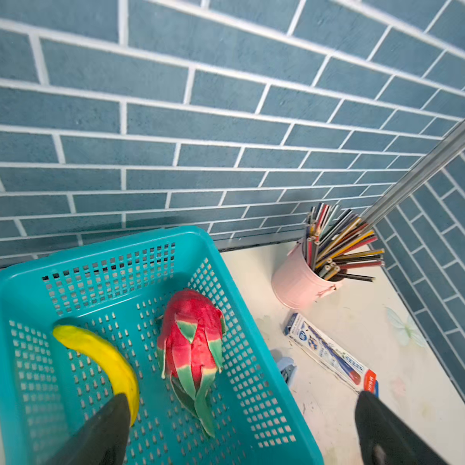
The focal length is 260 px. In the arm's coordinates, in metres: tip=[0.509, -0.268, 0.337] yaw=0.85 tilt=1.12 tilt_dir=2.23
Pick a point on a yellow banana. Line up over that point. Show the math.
Yellow banana: at (76, 338)
Spot straight below the gripper: (145, 440)
Error right in the image ~ -0.109 m
Error up in the image ~ 0.101 m
Image right, in the arm's axes = (cos(yaw), sin(yaw)) = (cos(0.85), sin(0.85)) = (0.660, 0.751)
Image up, in the arm's axes = (-sin(yaw), cos(yaw)) = (-0.751, 0.660)
Move = error right * image right + error up * image up = -0.109 * (0.660, 0.751) + 0.101 * (-0.751, 0.660) = (-0.148, -0.015) m
Goal = tip + move = (0.509, -0.268) + (-0.148, -0.015) = (0.361, -0.283) m
Distance to move = sqrt((-0.148)**2 + (-0.015)**2) = 0.149 m
Already lined up (within 0.02 m)? 0.149 >= 0.02, so no
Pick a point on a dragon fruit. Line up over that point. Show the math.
Dragon fruit: at (189, 341)
Spot straight below the gripper: (145, 440)
Error right in the image ~ 0.023 m
Error up in the image ~ 0.088 m
Image right, in the arm's axes = (cos(yaw), sin(yaw)) = (cos(0.85), sin(0.85)) = (0.660, 0.751)
Image up, in the arm's axes = (-sin(yaw), cos(yaw)) = (-0.751, 0.660)
Move = error right * image right + error up * image up = 0.023 * (0.660, 0.751) + 0.088 * (-0.751, 0.660) = (-0.051, 0.075) m
Goal = tip + move = (0.509, -0.268) + (-0.051, 0.075) = (0.458, -0.193) m
Distance to move = sqrt((-0.051)**2 + 0.075**2) = 0.091 m
Already lined up (within 0.02 m)? 0.091 >= 0.02, so no
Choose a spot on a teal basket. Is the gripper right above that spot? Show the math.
Teal basket: at (104, 286)
Spot straight below the gripper: (145, 440)
Error right in the image ~ -0.093 m
Error up in the image ~ 0.166 m
Image right, in the arm's axes = (cos(yaw), sin(yaw)) = (cos(0.85), sin(0.85)) = (0.660, 0.751)
Image up, in the arm's axes = (-sin(yaw), cos(yaw)) = (-0.751, 0.660)
Move = error right * image right + error up * image up = -0.093 * (0.660, 0.751) + 0.166 * (-0.751, 0.660) = (-0.186, 0.040) m
Goal = tip + move = (0.509, -0.268) + (-0.186, 0.040) = (0.323, -0.228) m
Distance to move = sqrt((-0.186)**2 + 0.040**2) = 0.190 m
Lined up (within 0.02 m)? 0.190 >= 0.02, so no
